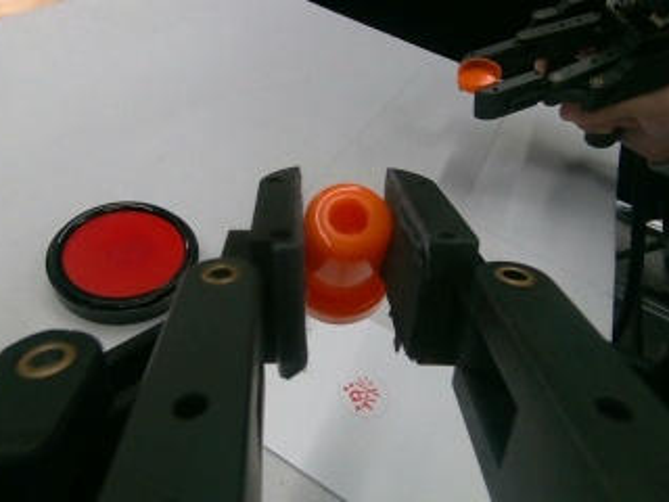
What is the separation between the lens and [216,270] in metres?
0.08

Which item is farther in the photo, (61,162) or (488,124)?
(488,124)

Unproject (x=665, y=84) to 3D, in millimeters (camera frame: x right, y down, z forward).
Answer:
(201, -101, 284)

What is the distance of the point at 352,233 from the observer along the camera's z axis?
0.10 meters

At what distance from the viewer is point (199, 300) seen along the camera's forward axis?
2.69 inches

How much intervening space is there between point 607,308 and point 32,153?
0.36 meters

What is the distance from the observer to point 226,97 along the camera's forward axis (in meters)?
0.34

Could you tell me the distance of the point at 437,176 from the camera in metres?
0.34

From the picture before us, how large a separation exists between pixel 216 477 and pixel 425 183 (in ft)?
0.26

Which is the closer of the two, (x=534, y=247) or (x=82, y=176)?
(x=82, y=176)

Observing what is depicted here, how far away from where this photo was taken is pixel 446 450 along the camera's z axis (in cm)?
19.5

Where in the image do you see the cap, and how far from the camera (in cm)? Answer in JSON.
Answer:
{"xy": [475, 72], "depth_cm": 29.5}

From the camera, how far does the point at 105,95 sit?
1.014 feet

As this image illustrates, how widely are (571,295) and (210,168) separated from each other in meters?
0.24

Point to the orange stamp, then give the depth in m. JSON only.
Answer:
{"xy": [345, 252], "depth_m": 0.098}

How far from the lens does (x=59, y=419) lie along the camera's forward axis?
48 mm

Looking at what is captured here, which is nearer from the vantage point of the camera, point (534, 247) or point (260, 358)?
point (260, 358)

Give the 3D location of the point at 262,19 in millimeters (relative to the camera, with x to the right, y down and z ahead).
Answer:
(-73, -233, 451)

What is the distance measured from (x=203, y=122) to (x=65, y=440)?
11.62 inches
